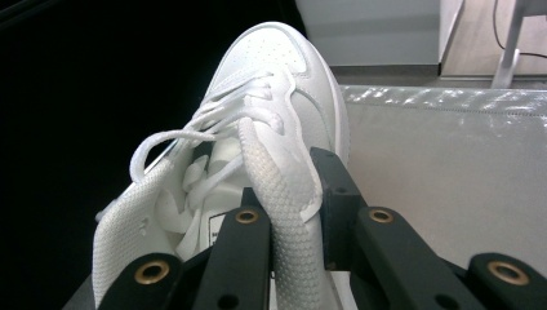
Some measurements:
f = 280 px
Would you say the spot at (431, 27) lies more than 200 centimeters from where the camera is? No.
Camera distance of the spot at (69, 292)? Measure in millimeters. Roughly 1075 millimeters.
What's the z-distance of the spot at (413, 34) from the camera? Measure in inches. 57.2 inches.
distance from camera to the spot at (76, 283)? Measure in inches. 42.9 inches, roughly.
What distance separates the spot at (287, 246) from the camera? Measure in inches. 2.8 inches.
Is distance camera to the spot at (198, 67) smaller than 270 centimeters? Yes.
